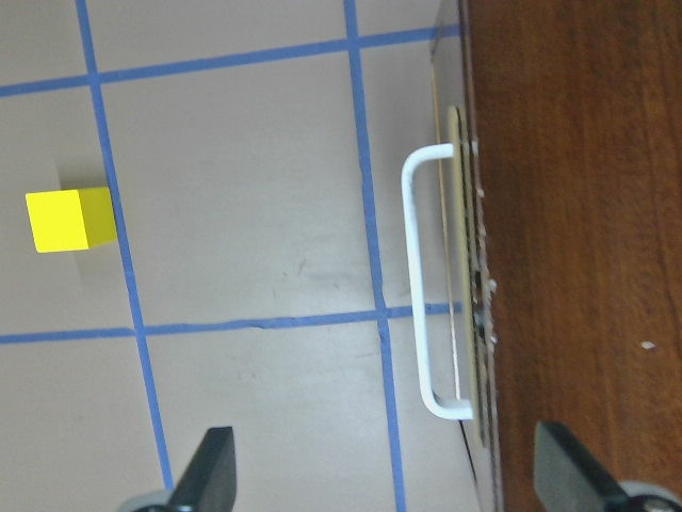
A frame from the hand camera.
What would the camera-frame (x right, y up, z backward) coordinates of the white handle be, in cm, if you shifted the origin to the gripper's fingertips?

(5.6, -4.3, -17.1)

